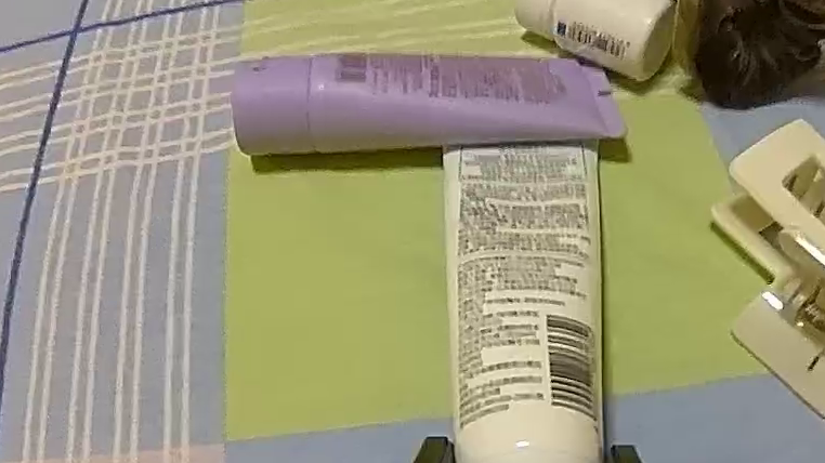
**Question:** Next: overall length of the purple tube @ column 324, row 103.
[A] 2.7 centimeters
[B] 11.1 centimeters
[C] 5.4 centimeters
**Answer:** [B] 11.1 centimeters

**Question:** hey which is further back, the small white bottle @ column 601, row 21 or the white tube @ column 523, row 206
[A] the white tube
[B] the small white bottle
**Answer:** [B] the small white bottle

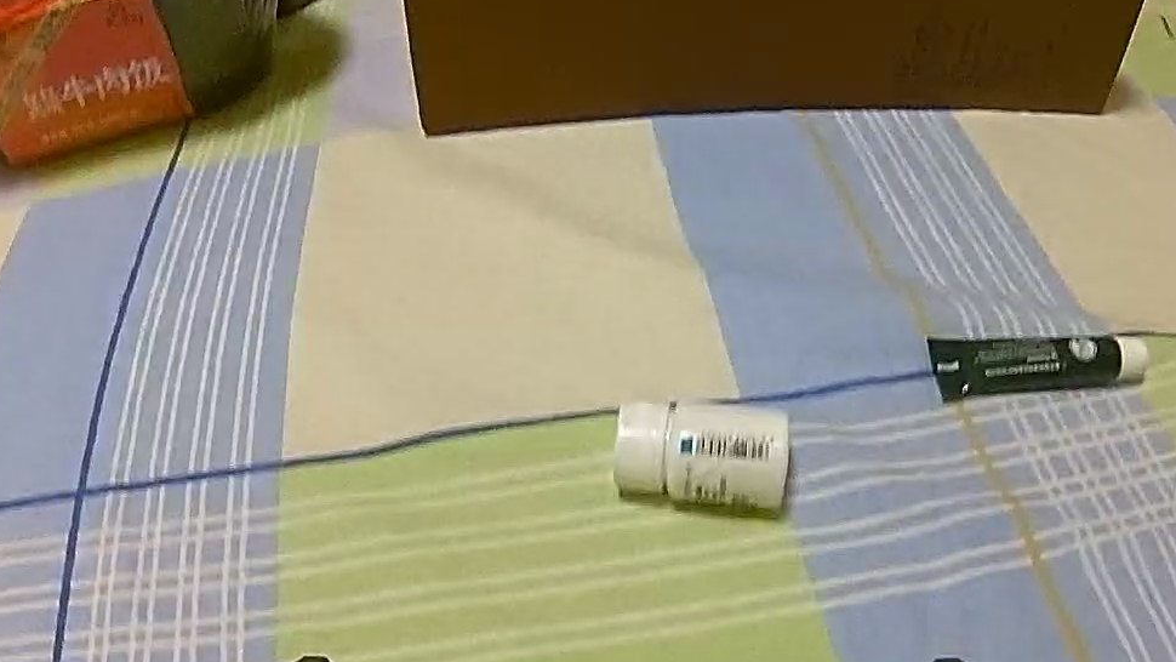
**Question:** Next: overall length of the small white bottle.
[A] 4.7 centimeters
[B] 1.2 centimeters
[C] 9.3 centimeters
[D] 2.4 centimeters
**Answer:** [A] 4.7 centimeters

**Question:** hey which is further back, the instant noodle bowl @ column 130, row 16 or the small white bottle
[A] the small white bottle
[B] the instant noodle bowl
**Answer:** [B] the instant noodle bowl

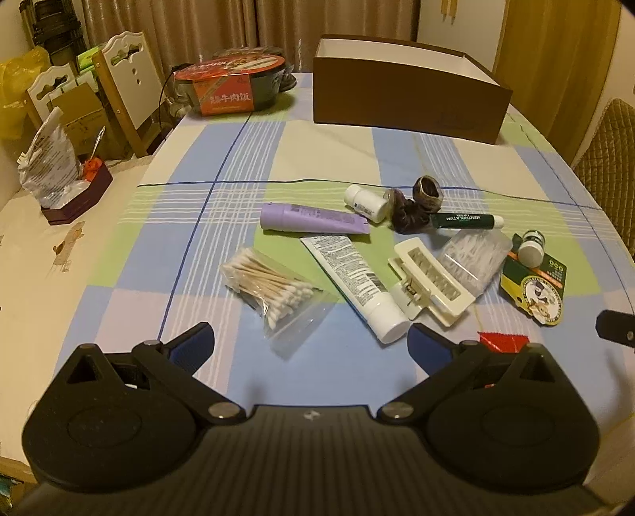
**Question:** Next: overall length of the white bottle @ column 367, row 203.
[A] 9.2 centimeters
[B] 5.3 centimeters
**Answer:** [B] 5.3 centimeters

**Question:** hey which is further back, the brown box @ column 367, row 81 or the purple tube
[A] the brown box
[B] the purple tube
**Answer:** [A] the brown box

